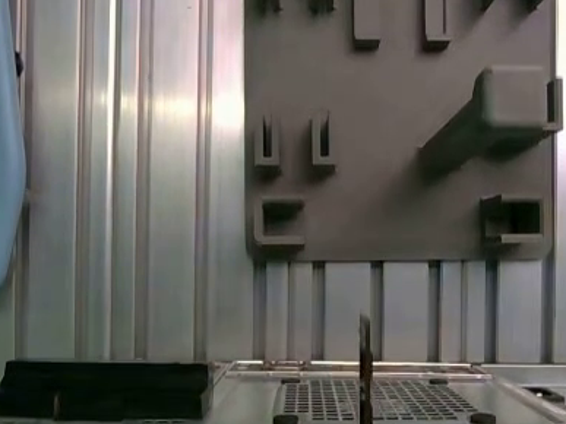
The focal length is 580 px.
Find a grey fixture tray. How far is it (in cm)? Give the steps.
Pixel: (405, 94)
Endpoints: (246, 98), (560, 92)
Apparent size = sqrt((560 - 246)^2 + (98 - 92)^2) = 314 px
Physical size ≈ 20.1 cm
Depth = focal length * physical size / apparent size = 580 * 20.1 / 314 = 37.1 cm
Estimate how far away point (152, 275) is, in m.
0.385
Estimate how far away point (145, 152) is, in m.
0.384
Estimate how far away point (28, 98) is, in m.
0.379
